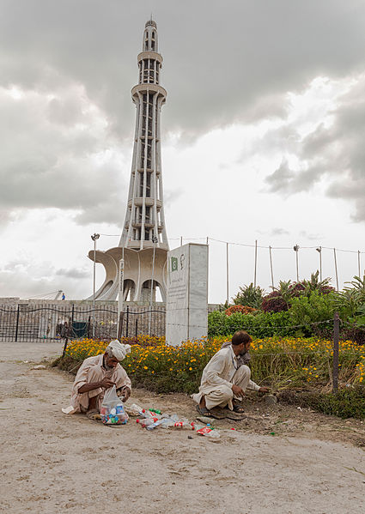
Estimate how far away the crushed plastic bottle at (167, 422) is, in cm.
478.1
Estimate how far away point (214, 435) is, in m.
4.422
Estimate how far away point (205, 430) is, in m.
4.516
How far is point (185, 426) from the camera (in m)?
4.750
